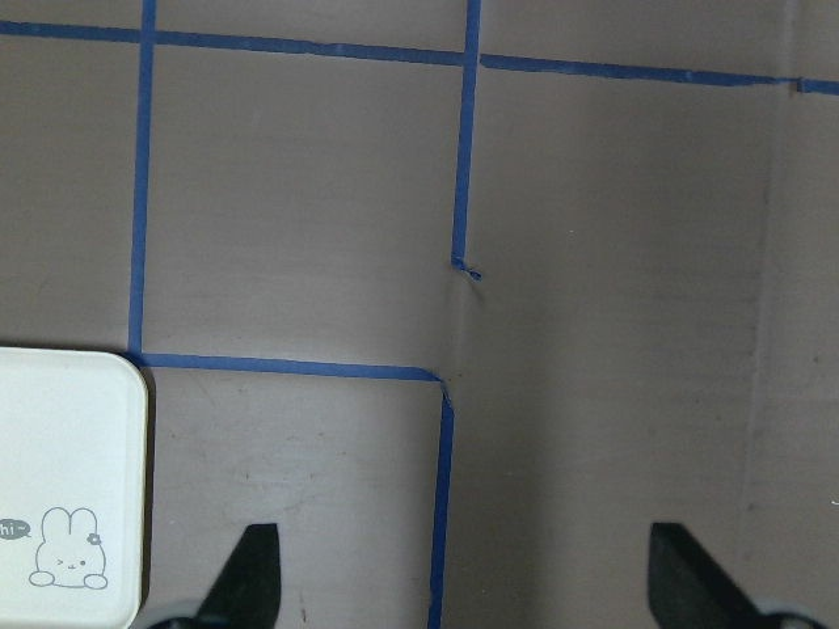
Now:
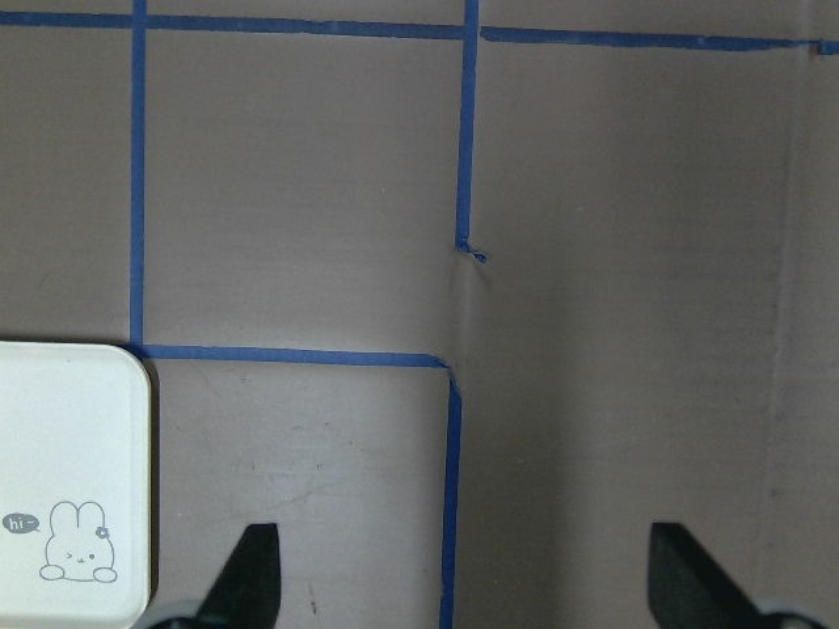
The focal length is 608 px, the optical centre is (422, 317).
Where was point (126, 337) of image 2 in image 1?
[124, 345]
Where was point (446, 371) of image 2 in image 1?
[439, 384]
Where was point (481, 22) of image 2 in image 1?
[481, 50]
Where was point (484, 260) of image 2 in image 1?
[479, 278]
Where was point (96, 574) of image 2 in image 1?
[86, 580]
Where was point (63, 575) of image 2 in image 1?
[53, 582]
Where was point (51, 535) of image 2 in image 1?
[42, 541]
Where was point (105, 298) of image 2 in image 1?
[105, 306]
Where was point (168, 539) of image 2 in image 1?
[160, 546]
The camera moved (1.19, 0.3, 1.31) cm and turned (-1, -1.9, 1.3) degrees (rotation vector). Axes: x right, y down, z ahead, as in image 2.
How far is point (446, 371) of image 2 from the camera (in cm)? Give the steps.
Same point in image 1: (439, 384)
Lens distortion: small
With the camera's turn undone = (439, 384) rotated by (1, 1.9, -1.3) degrees = (461, 373)
Disparity in x = 461 - 446 = 15 px
Pixels from centre = 461 - 422 = 39 px
Depth = (focal length * move right - pixels from centre * move ahead) / disparity = (608 * 1.19 - 39 * 1.31) / 15 = (723.52 - 51.09) / 15 = 672.43 / 15 = 44.8 cm
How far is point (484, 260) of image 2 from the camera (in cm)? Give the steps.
Same point in image 1: (479, 278)
Lens distortion: small
With the camera's turn undone = (479, 278) rotated by (1, 1.9, -1.3) degrees = (498, 266)
Disparity in x = 498 - 484 = 14 px
Pixels from centre = 498 - 422 = 76 px
Depth = (focal length * move right - pixels from centre * move ahead) / disparity = (608 * 1.19 - 76 * 1.31) / 14 = (723.52 - 99.56) / 14 = 623.96 / 14 = 44.6 cm
